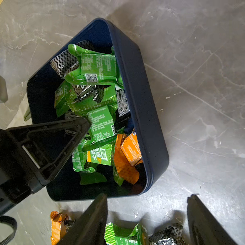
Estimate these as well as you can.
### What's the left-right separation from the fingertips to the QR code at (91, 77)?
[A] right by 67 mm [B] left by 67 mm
B

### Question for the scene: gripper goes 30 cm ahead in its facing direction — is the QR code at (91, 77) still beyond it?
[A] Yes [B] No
B

